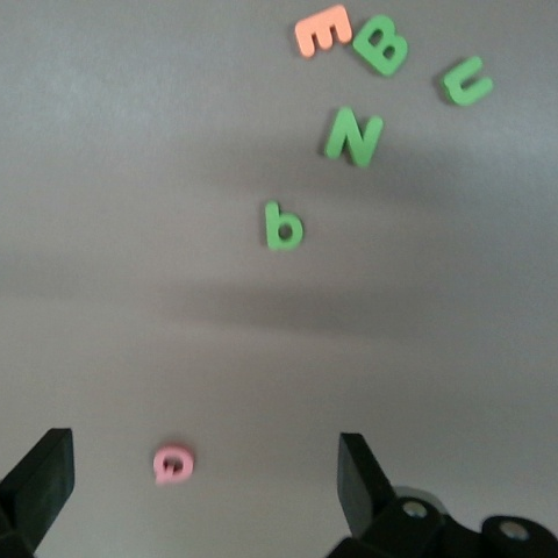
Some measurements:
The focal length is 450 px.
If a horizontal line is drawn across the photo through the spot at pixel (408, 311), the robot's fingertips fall below it.
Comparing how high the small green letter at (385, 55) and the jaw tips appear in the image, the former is higher.
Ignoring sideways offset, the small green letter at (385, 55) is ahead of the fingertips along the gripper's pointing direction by 13 cm.
